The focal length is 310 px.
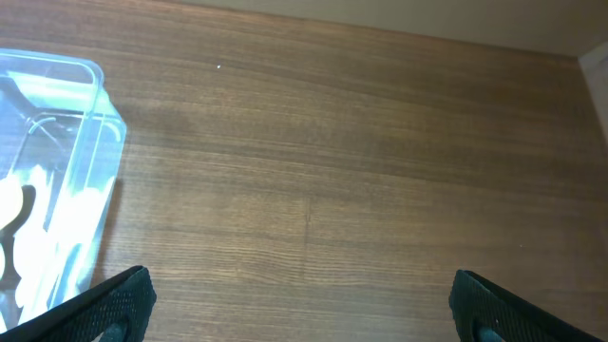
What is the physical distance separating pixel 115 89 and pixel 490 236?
525 millimetres

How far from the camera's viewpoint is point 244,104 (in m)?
0.414

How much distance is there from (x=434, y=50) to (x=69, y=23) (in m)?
0.540

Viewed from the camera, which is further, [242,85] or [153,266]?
[242,85]

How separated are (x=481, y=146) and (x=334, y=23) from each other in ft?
0.960

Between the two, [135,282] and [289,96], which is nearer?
[135,282]

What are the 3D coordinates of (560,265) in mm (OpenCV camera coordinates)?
(346, 127, 405)

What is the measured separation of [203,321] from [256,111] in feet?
0.847

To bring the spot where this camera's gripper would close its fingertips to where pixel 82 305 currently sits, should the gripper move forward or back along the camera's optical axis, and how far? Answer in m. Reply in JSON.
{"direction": "back", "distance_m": 0.028}

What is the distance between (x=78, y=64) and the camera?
0.290m

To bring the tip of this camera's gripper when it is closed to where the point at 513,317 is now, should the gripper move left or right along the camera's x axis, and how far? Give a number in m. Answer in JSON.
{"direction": "right", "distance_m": 0.047}

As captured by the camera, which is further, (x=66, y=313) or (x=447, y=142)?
(x=447, y=142)

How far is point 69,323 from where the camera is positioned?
0.204 ft

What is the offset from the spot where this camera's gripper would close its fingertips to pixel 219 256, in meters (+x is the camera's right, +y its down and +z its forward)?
(-0.090, 0.062, 0.249)

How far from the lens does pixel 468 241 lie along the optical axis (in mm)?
397

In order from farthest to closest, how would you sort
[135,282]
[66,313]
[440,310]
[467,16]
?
[467,16] → [440,310] → [135,282] → [66,313]

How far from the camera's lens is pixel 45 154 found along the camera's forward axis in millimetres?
350

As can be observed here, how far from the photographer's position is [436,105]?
1.521ft

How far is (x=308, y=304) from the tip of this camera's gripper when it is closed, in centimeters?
27.2

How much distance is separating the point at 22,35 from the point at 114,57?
0.117 metres

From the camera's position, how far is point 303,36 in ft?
1.539

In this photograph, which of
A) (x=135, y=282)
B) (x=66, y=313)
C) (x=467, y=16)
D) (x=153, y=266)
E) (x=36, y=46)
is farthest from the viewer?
(x=467, y=16)

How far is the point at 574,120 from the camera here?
49.8cm

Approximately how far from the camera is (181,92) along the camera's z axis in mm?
406

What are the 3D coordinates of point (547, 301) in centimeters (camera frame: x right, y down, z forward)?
(31.2, 16.6, 38.5)

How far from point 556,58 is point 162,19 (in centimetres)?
66.0

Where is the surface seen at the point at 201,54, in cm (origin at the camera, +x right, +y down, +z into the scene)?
(-13.9, -16.2, 43.1)
